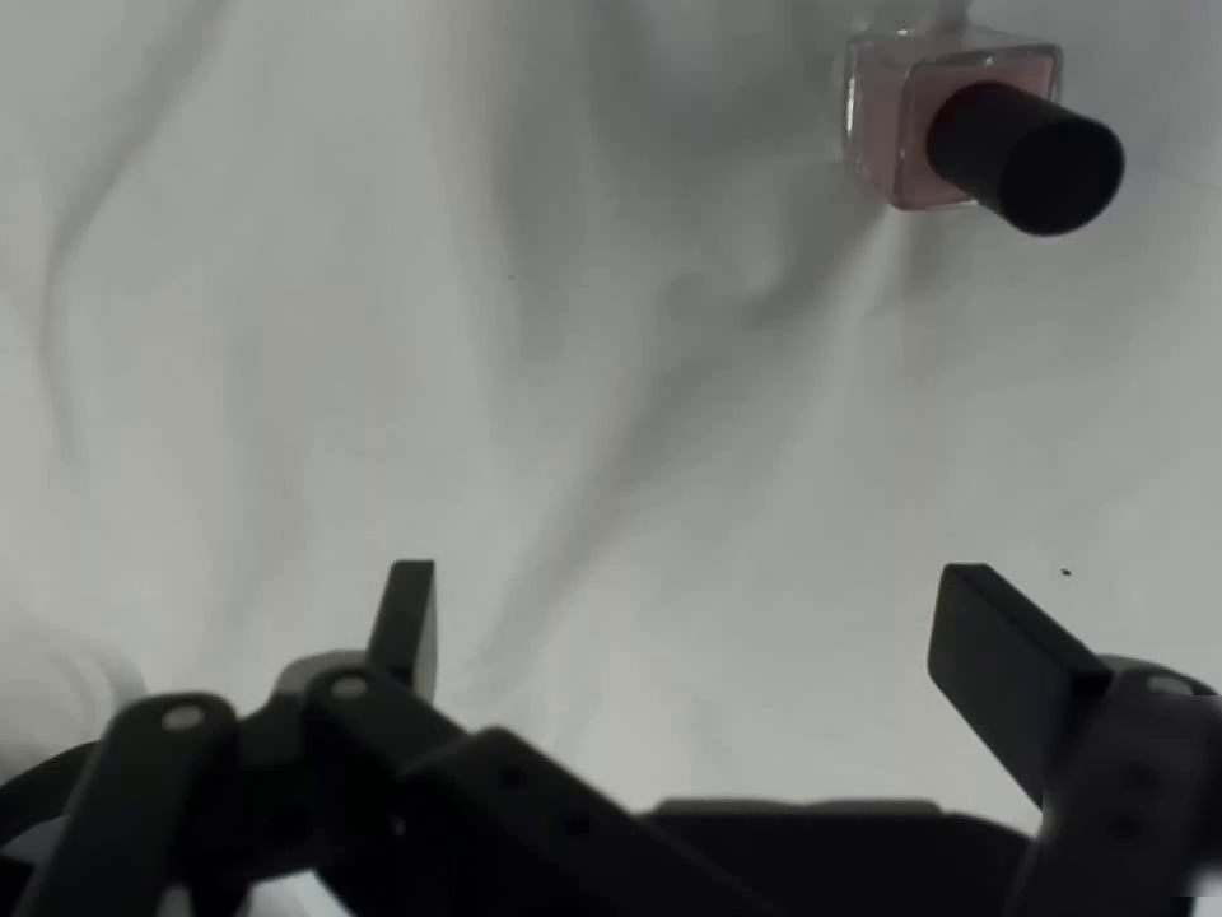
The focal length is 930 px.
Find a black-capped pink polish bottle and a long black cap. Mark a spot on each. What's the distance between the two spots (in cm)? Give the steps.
Black-capped pink polish bottle: pixel (962, 135), depth: about 15.4 cm
Long black cap: pixel (1025, 154), depth: about 13.5 cm
Difference in the image plane: about 0.9 cm
Depth difference = 15.4 - 13.5 = 1.9 cm
Straight-line distance = sqrt(difference in the image plane^2 + depth difference^2) = sqrt(0.9^2 + 1.9^2) = 2.1 cm
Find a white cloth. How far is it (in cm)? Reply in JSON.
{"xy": [228, 301], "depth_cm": 23.8}
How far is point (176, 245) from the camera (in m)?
0.232
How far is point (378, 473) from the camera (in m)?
0.263
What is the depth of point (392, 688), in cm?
11.5
